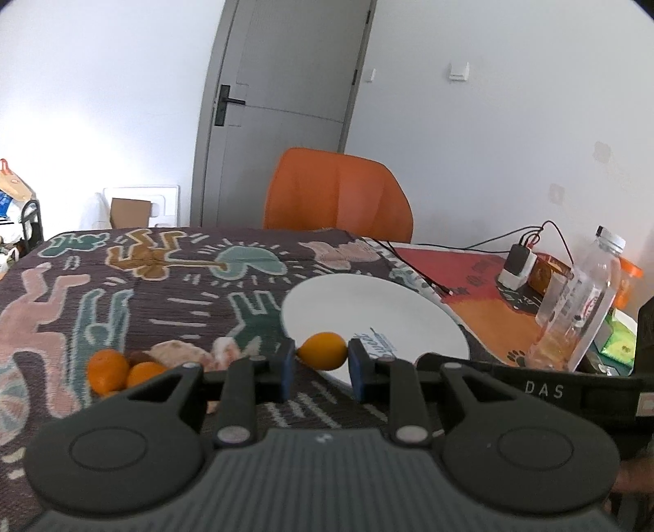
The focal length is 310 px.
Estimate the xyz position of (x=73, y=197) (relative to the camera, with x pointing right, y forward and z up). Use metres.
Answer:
(-1.431, 1.264, 0.434)

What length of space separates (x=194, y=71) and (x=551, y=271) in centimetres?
176.9

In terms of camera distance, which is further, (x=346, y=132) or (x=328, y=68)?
(x=346, y=132)

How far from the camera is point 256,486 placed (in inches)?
1.71

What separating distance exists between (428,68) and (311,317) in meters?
1.320

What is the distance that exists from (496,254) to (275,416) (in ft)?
2.871

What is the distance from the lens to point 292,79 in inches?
57.79

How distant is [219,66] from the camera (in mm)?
1275

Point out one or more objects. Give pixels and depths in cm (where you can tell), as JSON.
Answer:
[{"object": "yellow-orange citrus fruit", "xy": [323, 351], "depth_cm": 13.5}, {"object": "patterned tablecloth", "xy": [164, 287], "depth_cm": 34.8}, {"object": "clear plastic bottle", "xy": [581, 303]}, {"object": "red-orange mat", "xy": [470, 278], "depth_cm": 61.5}, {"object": "orange chair", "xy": [339, 192], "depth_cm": 90.7}, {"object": "white plate", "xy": [368, 303], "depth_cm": 38.5}]

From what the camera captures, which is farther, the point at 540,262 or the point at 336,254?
the point at 540,262

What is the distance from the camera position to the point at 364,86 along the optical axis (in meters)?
1.549

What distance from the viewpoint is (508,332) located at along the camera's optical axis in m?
0.435

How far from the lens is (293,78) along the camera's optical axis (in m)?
1.469

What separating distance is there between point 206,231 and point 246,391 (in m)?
0.502

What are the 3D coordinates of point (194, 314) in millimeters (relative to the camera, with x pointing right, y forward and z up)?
(-144, 317, -47)

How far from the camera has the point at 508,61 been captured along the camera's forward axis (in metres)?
0.721

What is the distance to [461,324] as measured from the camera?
15.27 inches
